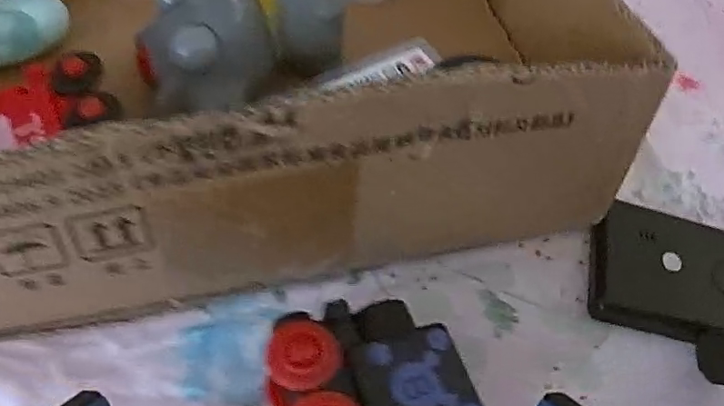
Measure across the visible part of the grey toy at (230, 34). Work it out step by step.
True size ≈ 7.2 cm
Endpoints: (138, 58), (344, 6)
Size in pixels = sqrt((344 - 138)^2 + (58 - 6)^2) = 212 px
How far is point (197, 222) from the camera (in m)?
0.174
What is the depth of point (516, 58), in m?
0.259
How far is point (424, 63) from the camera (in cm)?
24.0
